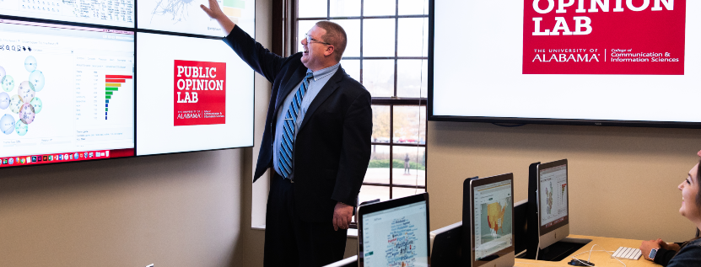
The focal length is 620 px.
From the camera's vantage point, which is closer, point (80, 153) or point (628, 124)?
point (80, 153)

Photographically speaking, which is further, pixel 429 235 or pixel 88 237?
pixel 88 237

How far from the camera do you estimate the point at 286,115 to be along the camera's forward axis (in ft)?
9.80

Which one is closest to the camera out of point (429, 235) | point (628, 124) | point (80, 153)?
point (429, 235)

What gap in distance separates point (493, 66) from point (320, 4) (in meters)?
1.25

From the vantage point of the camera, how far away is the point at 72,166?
9.34 ft

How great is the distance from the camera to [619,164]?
11.1ft

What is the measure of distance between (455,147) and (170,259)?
5.75ft

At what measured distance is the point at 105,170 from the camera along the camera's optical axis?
9.89ft

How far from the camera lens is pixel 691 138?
10.7 ft

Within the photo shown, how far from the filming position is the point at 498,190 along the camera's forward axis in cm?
240

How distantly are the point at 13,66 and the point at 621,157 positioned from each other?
299 centimetres

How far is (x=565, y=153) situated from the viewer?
349 cm

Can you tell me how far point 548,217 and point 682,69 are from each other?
1.08 m

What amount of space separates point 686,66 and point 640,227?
35.2 inches

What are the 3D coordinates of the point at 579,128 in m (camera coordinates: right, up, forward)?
(1.27, 0.03, 3.45)

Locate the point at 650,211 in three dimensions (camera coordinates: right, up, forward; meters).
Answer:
(1.63, -0.42, 3.36)

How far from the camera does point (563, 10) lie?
339cm

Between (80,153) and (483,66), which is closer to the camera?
(80,153)

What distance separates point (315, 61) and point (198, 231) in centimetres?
138

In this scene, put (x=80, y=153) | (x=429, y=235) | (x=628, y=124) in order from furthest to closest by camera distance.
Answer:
(x=628, y=124) → (x=80, y=153) → (x=429, y=235)

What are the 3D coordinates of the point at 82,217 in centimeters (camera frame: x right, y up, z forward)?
(-124, -39, 289)

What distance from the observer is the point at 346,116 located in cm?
290
